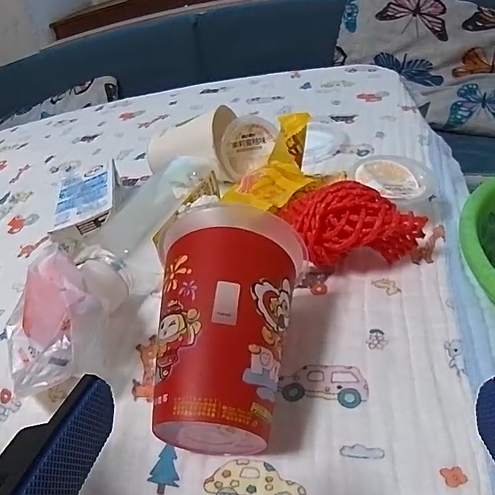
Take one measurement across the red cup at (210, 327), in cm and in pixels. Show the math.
True size: about 6.3 cm
Edges: (158, 325), (284, 332)
Apparent size = sqrt((284 - 158)^2 + (332 - 325)^2) = 126 px
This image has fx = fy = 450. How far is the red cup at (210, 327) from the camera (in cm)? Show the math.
Distance = focal length * true size / apparent size = 450 * 6.3 / 126 = 22.5 cm
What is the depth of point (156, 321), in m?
0.30
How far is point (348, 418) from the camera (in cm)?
22.6
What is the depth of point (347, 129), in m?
0.51
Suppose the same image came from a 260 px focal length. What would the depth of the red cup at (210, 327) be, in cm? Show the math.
Distance = focal length * true size / apparent size = 260 * 6.3 / 126 = 13.0 cm
